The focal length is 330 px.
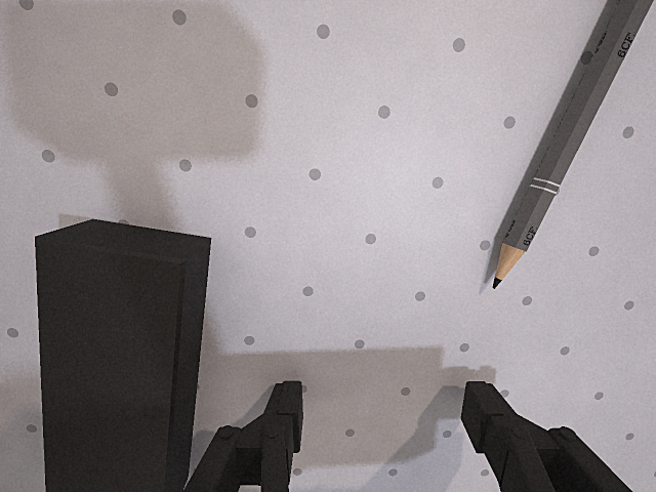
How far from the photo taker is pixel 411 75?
0.109 m

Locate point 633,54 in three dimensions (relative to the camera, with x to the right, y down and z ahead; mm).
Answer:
(102, -64, 111)

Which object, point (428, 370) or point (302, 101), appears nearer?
point (302, 101)

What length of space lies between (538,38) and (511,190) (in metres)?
0.049

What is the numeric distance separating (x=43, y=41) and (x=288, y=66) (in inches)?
2.91

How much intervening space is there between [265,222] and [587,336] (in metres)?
0.141

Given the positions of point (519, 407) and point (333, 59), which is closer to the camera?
point (333, 59)

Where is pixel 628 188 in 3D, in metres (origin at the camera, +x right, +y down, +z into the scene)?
(0.111, -0.021, 0.124)

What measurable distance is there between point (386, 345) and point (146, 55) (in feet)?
0.434

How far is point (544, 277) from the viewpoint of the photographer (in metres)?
0.132

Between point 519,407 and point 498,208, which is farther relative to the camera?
point 519,407

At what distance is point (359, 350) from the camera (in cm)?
13.6

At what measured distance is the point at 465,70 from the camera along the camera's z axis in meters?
0.110

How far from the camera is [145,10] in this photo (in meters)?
0.101

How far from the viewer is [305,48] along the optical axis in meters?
0.106

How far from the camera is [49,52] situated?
10.2 centimetres

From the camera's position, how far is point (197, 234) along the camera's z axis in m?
0.119
